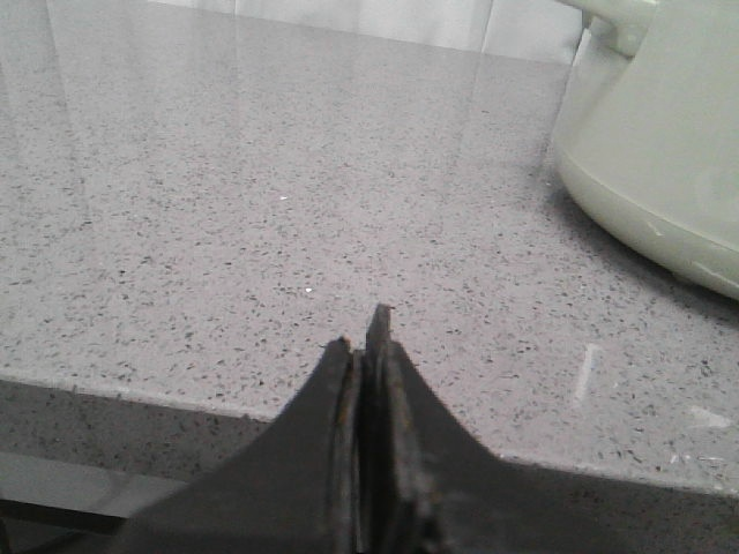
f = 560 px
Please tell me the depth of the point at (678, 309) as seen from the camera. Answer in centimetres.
From the lens, the point at (678, 309) is about 26.2 cm away.
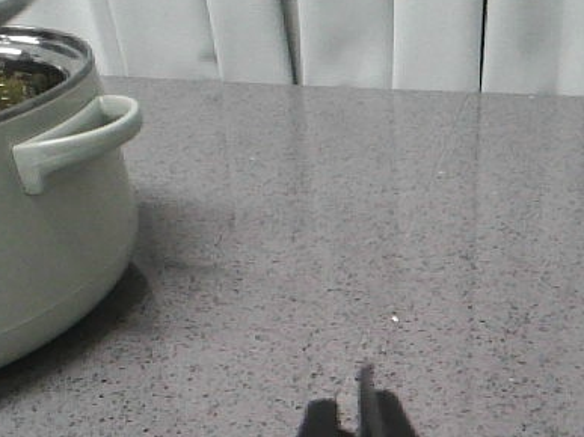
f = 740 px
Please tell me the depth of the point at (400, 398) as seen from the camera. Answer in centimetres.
From the lens, the point at (400, 398) is about 35.3 cm away.
